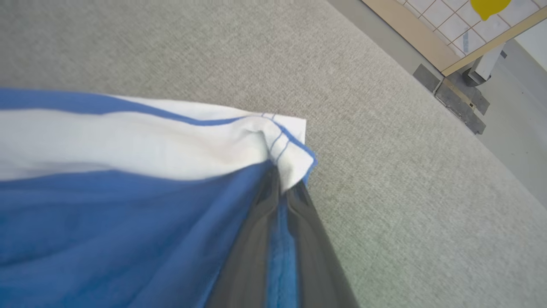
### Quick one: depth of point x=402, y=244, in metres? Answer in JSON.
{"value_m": 0.115}

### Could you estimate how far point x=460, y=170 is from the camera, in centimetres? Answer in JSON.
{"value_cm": 13.2}

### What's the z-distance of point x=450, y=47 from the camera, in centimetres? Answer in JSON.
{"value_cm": 49.0}

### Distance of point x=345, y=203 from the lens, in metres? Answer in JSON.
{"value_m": 0.113}

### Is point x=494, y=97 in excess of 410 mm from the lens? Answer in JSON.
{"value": true}

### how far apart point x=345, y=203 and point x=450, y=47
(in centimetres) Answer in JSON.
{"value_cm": 61.0}

